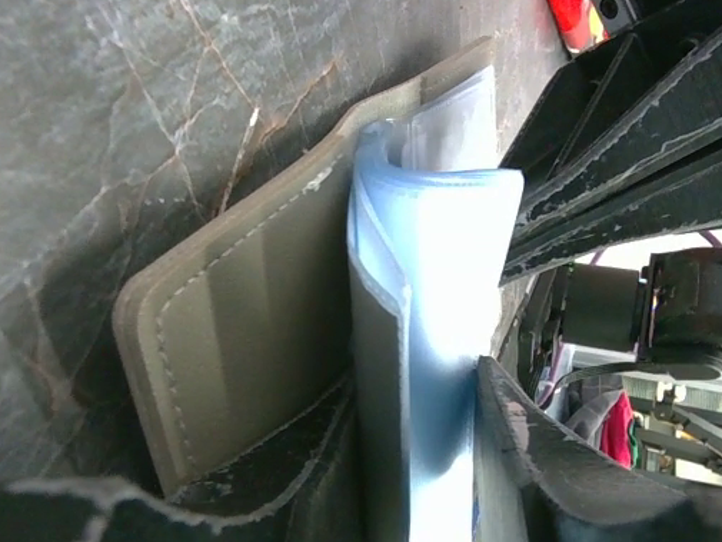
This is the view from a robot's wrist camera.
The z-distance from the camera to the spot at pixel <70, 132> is 7.2 centimetres.
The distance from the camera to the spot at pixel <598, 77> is 16.1 centimetres.
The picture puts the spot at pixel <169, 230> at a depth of 8.8 centimetres.
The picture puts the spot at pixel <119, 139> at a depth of 7.8 centimetres.
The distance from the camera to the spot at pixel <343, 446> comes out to 10.6 centimetres.
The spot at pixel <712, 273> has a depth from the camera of 38.8 centimetres.
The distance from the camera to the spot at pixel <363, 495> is 12.7 centimetres.
